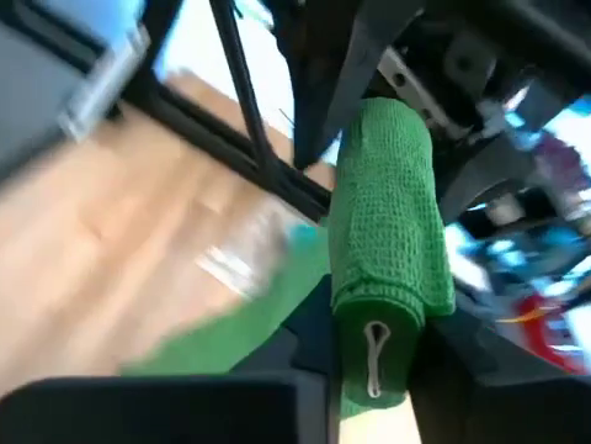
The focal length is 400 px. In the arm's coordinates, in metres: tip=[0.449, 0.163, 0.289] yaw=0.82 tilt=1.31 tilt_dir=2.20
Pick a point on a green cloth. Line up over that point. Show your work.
Green cloth: at (389, 254)
Where the gripper would land: (373, 291)
Error right in the picture: about -0.013 m (measured parallel to the ground, though from here the point appears right of the landing spot)
Error up in the picture: about -0.011 m (measured parallel to the ground, though from here the point appears above the landing spot)
Picture right, in the arm's axes = (cos(yaw), sin(yaw)) = (cos(0.82), sin(0.82)) = (0.682, 0.731)
Picture up, in the arm's axes = (-sin(yaw), cos(yaw)) = (-0.731, 0.682)
Move = error right * picture right + error up * picture up = -0.013 * (0.682, 0.731) + (-0.011) * (-0.731, 0.682) = (-0.001, -0.017) m
New position = tip + move = (0.449, 0.163) + (-0.001, -0.017) = (0.448, 0.146) m
Distance to move = sqrt((-0.001)^2 + (-0.017)^2) = 0.017 m
Lined up to begin with (within 0.02 m)? 0.017 < 0.02, so yes
